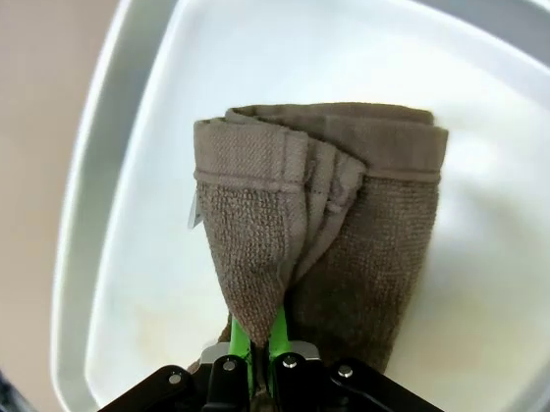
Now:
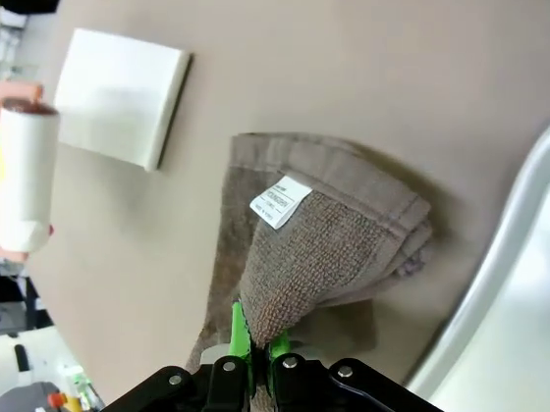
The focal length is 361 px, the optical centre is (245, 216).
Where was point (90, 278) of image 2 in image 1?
out of view
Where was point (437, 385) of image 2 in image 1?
[105, 190]
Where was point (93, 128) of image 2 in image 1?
out of view
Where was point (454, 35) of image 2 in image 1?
out of view
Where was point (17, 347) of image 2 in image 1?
out of view
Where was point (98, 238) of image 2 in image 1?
out of view
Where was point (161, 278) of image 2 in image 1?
out of view
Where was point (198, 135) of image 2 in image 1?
out of view
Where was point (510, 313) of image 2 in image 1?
[148, 112]
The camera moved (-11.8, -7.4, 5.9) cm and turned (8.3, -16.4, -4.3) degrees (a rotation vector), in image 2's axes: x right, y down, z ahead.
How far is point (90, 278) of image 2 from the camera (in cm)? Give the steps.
In image 1: out of view, so can't triangulate
Depth by eye ≈ 40.4 cm
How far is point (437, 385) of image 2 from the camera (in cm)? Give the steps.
In image 1: (105, 190)
Lens distortion: too large to triangulate
Depth by eye ≈ 15.0 cm
